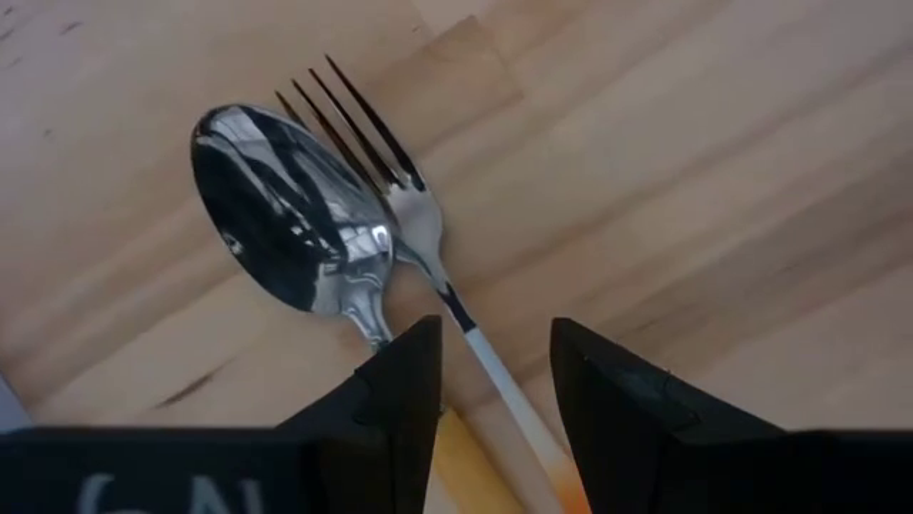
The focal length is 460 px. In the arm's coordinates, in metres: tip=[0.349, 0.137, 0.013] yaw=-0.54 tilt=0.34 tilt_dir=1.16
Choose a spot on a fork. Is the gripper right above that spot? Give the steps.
Fork: pixel (430, 257)
Going straight down, the gripper lands at: (500, 333)
Gap right in the picture ≈ -0.019 m
Gap up in the picture ≈ 0.020 m
Picture right, in the arm's axes = (cos(yaw), sin(yaw)) = (cos(-0.54), sin(-0.54)) = (0.858, -0.514)
Picture up, in the arm's axes = (-sin(yaw), cos(yaw)) = (0.514, 0.858)
Move = gap right × picture right + gap up × picture up = -0.019 × (0.858, -0.514) + 0.020 × (0.514, 0.858) = (-0.006, 0.027) m
Target = tip + move = (0.349, 0.137) + (-0.006, 0.027) = (0.343, 0.164) m
Length of the move = √((-0.006)² + 0.027²) = 0.028 m
Lined up (within 0.02 m)? 0.028 ≥ 0.02, so no
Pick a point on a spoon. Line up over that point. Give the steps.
Spoon: pixel (287, 214)
Going straight down, the gripper lands at: (500, 333)
Gap right in the picture ≈ -0.053 m
Gap up in the picture ≈ 0.031 m
Picture right, in the arm's axes = (cos(yaw), sin(yaw)) = (cos(-0.54), sin(-0.54)) = (0.858, -0.514)
Picture up, in the arm's axes = (-sin(yaw), cos(yaw)) = (0.514, 0.858)
Move = gap right × picture right + gap up × picture up = -0.053 × (0.858, -0.514) + 0.031 × (0.514, 0.858) = (-0.030, 0.054) m
Target = tip + move = (0.349, 0.137) + (-0.030, 0.054) = (0.319, 0.191) m
Length of the move = √((-0.030)² + 0.054²) = 0.062 m
Already lined up (within 0.02 m)? 0.062 ≥ 0.02, so no
